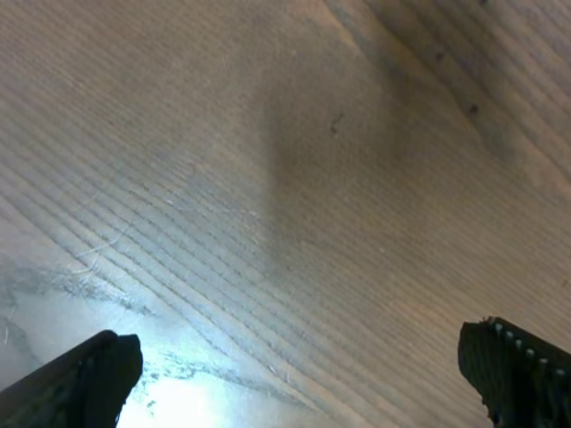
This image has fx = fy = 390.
> How far off is the spot at (563, 339) from whoever took this picture?
A) 47.7 cm B) 32.8 cm C) 22.6 cm
C
> I need to know which is nearer the camera, the spot at (370, 181) or the spot at (569, 379).
A) the spot at (569, 379) B) the spot at (370, 181)
A
> camera to the spot at (63, 331) distance pls
A) 21.3 cm B) 36.1 cm
A
